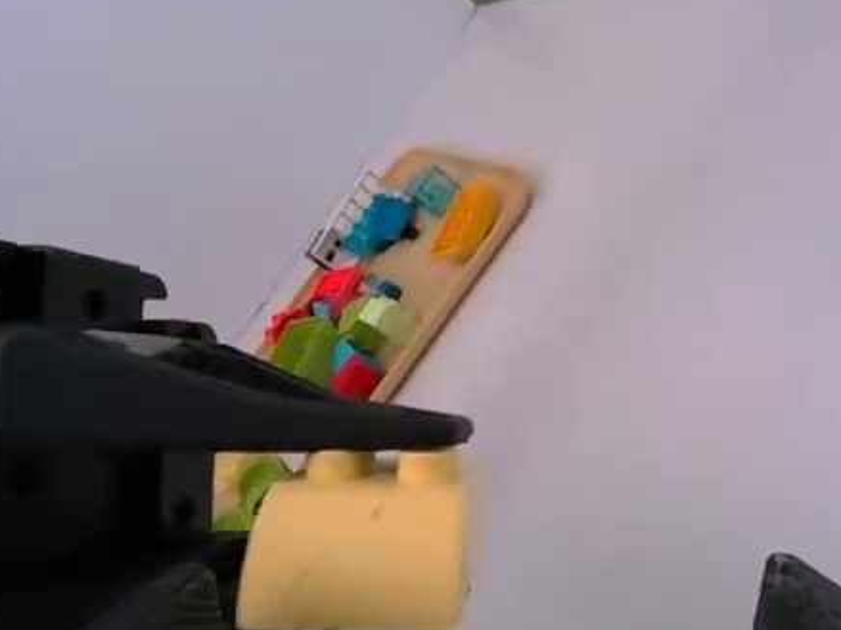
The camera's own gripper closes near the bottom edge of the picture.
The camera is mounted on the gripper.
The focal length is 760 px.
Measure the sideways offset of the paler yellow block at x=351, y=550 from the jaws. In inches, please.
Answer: 0.8 to the left
